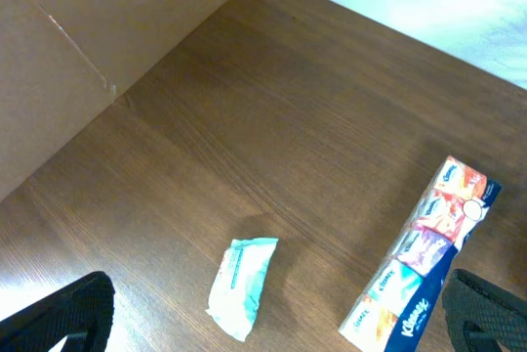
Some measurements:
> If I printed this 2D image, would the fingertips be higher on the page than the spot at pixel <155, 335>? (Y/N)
Y.
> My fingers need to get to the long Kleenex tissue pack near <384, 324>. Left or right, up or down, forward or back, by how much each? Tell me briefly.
0.103 meters right, 0.226 meters down and 0.170 meters forward, gripper frame.
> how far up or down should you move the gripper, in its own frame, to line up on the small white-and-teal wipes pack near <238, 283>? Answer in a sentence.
The up/down move of the end effector in its own frame that lines it up with the small white-and-teal wipes pack near <238, 283> is 0.216 meters down.
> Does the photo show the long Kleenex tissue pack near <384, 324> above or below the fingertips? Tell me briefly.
The long Kleenex tissue pack near <384, 324> appears below the fingertips in the photo.
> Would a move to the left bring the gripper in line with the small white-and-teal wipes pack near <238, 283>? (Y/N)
Y
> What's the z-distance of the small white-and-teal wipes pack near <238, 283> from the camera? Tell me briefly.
About 0.388 meters.
